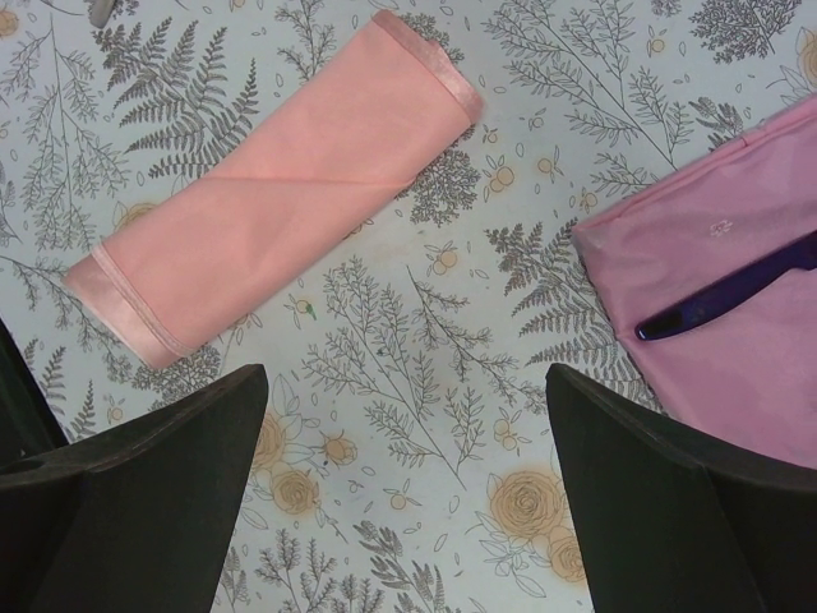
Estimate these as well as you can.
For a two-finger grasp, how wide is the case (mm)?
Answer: 84 millimetres
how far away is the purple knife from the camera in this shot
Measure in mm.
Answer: 283 millimetres
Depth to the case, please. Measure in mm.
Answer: 291 millimetres
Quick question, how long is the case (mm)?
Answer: 244 millimetres
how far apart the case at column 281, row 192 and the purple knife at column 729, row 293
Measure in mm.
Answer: 263 millimetres
